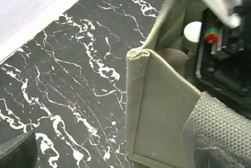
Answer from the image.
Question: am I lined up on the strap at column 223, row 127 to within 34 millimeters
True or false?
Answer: False

